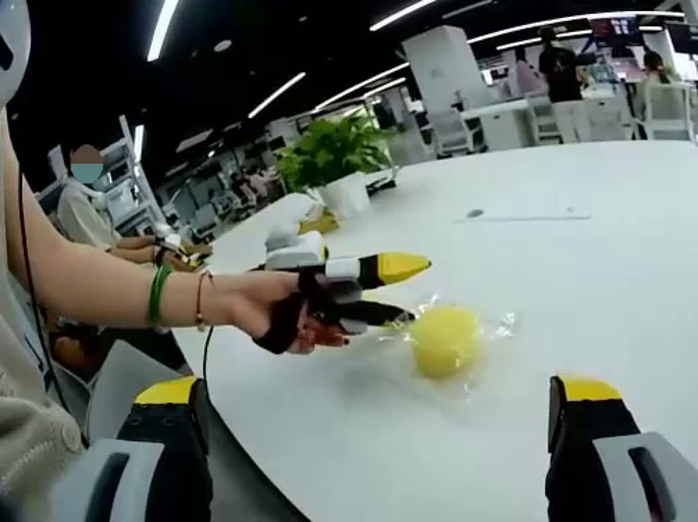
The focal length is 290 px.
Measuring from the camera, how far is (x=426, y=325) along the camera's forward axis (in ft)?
1.010

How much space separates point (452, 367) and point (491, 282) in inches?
6.33

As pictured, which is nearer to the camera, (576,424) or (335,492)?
(576,424)

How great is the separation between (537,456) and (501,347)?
0.135m

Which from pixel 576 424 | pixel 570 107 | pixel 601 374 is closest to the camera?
pixel 576 424

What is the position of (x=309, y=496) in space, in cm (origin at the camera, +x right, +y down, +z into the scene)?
(-4.4, 22.2, 21.0)

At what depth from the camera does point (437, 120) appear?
3320mm

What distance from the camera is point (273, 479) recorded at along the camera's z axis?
237mm

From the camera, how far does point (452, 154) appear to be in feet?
10.943

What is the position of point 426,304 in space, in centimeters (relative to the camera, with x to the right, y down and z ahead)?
(10.8, 6.2, 40.1)

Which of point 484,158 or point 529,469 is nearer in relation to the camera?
point 529,469

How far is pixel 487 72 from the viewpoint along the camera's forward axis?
4321 millimetres

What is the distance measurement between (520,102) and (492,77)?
8.314ft

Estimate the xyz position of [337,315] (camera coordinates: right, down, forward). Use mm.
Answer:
(-13, 59, 311)

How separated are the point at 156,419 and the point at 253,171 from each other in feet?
19.653

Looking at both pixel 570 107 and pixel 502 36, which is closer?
pixel 570 107

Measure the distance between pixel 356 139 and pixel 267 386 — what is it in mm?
716

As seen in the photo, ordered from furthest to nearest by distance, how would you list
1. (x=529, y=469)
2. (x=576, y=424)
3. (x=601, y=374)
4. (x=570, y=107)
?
(x=570, y=107) → (x=601, y=374) → (x=529, y=469) → (x=576, y=424)

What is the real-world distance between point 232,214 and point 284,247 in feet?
17.817

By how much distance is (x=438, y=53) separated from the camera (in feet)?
13.708

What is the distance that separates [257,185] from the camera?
529.9cm

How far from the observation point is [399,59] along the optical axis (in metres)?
4.506

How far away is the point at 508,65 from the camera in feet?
13.107
